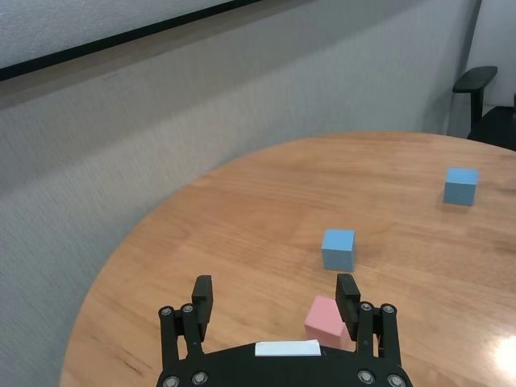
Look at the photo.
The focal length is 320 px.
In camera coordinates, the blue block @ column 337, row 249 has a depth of 31 centimeters.
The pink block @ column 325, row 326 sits 24 centimeters from the camera.
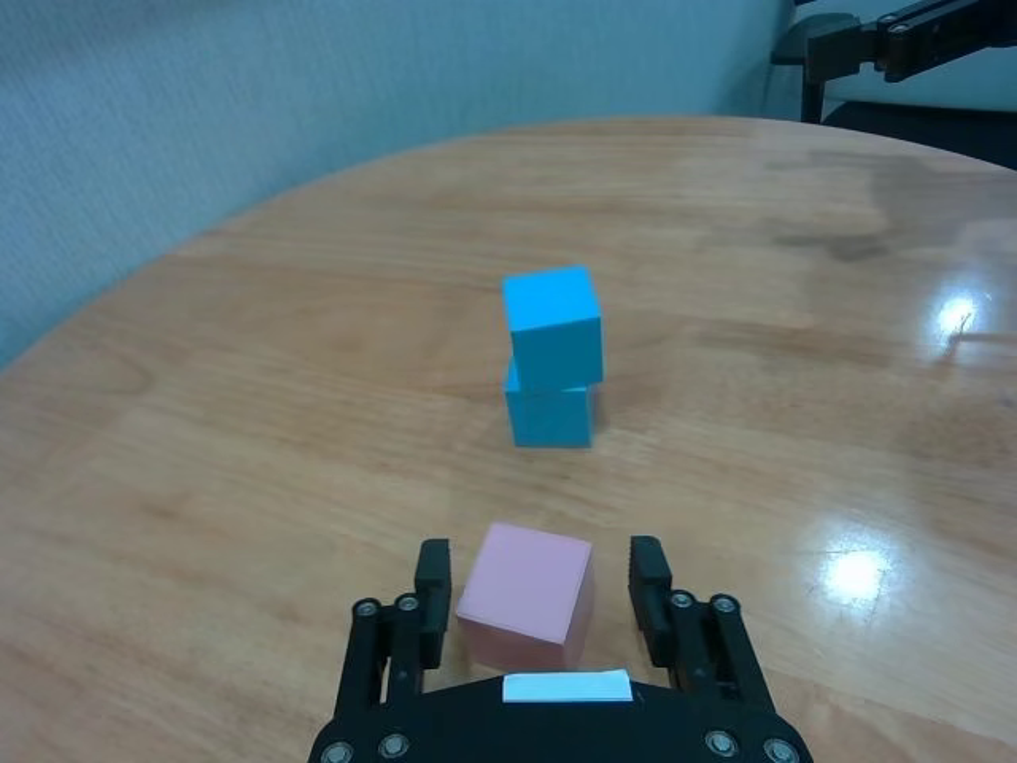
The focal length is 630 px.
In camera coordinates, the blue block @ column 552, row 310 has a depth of 20 centimeters.
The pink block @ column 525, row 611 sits 16 centimeters from the camera.
